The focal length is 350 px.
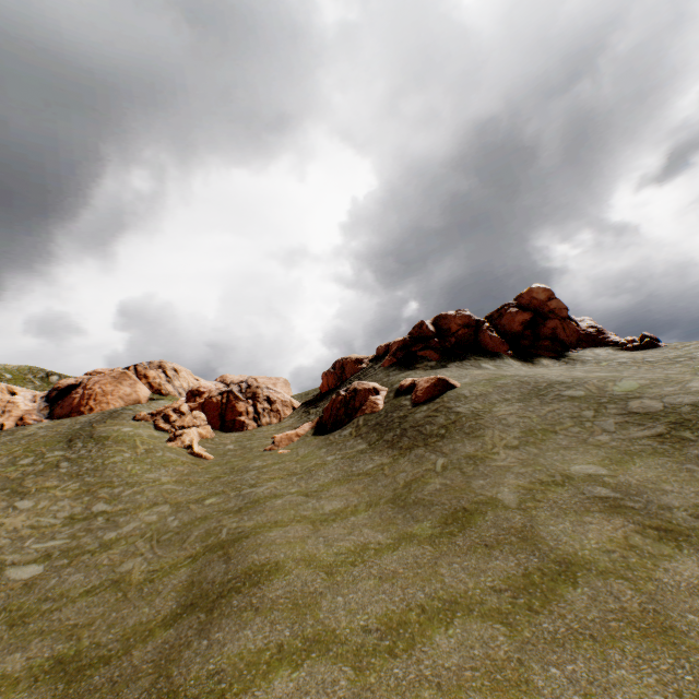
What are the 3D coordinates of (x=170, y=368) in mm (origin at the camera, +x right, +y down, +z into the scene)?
(-33498, 3585, 65562)

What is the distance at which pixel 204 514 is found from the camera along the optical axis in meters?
15.5

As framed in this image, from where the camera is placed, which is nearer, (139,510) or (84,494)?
(139,510)

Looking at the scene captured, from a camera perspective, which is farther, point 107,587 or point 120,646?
point 107,587

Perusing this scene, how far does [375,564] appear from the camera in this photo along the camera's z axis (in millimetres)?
9398

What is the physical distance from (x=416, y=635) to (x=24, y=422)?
1748 inches

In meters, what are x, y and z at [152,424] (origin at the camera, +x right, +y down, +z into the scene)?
(-17.25, 6.55, 30.58)

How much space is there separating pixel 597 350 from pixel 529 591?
32727 millimetres

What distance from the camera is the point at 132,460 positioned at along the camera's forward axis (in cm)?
2323

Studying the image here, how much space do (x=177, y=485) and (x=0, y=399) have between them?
1340 inches

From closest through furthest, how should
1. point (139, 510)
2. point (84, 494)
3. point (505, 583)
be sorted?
point (505, 583) < point (139, 510) < point (84, 494)

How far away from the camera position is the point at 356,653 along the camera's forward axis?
6543 millimetres

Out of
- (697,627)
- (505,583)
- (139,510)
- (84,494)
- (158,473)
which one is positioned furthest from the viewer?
(158,473)

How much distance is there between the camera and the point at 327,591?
27.8ft

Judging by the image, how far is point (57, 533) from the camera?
15.6 m

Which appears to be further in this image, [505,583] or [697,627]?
[505,583]

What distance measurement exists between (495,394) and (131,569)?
61.1ft

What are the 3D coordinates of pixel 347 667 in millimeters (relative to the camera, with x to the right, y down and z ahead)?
(-29, 5665, 6219)

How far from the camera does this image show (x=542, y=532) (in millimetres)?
9461

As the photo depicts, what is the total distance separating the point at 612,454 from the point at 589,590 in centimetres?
726

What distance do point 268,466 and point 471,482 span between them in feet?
42.3

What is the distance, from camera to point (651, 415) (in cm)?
1459

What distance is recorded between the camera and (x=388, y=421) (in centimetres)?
2192
